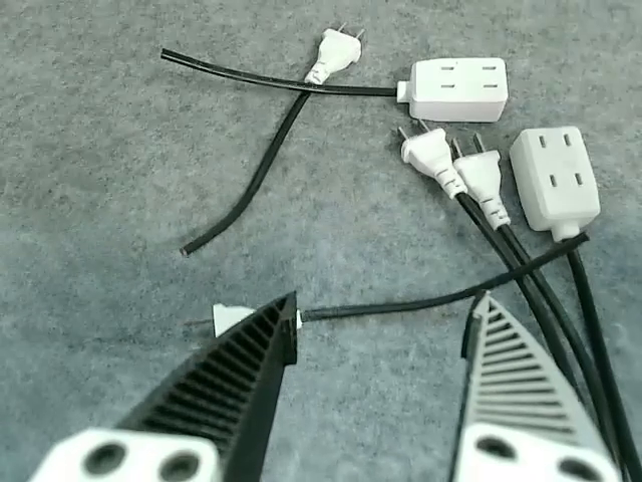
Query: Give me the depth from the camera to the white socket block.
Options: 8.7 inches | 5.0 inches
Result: 8.7 inches
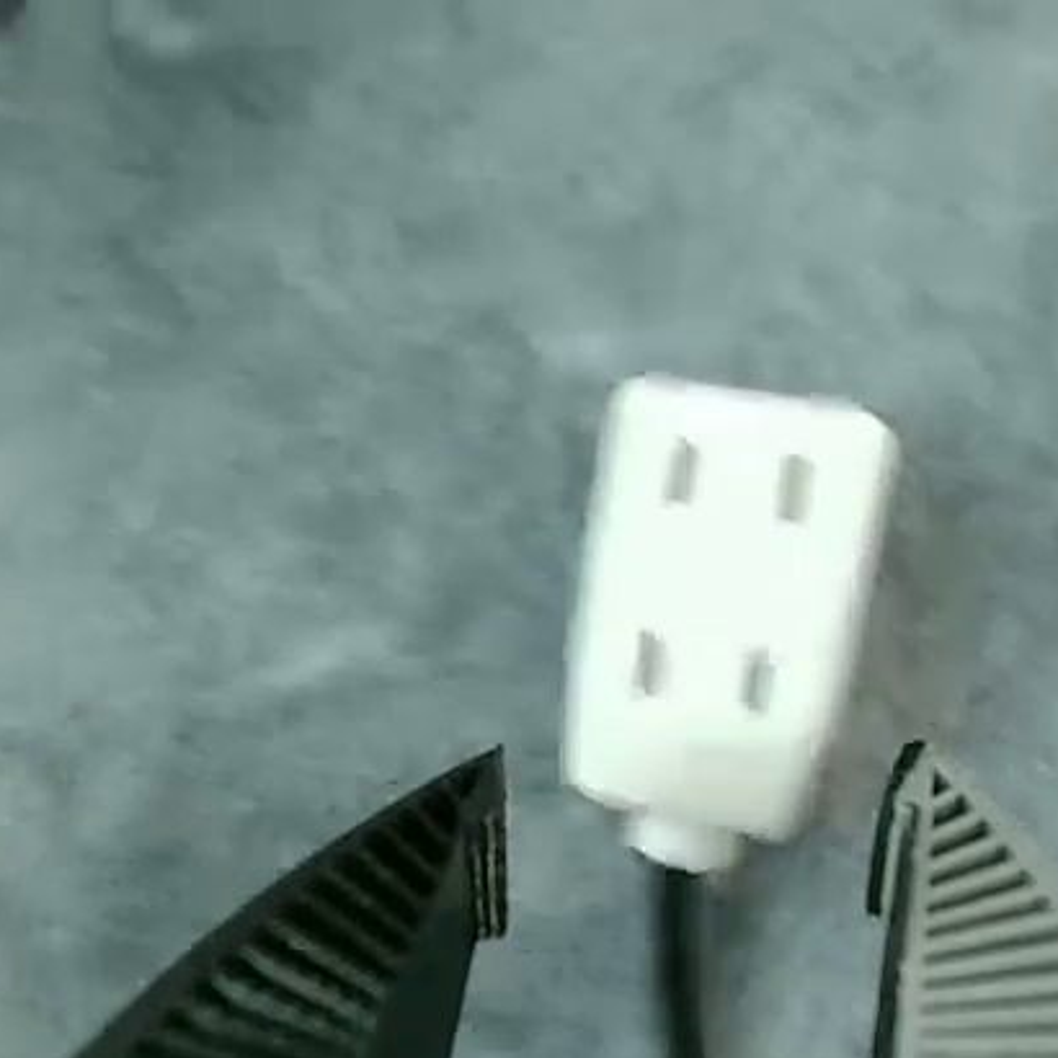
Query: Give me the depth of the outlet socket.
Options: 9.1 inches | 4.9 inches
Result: 4.9 inches
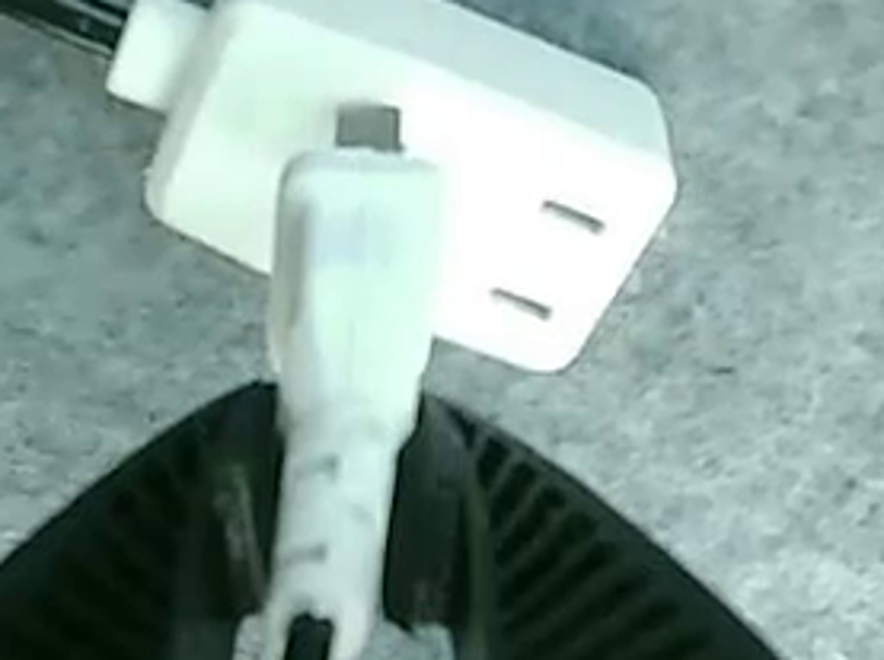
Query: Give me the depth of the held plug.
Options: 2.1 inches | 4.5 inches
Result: 4.5 inches
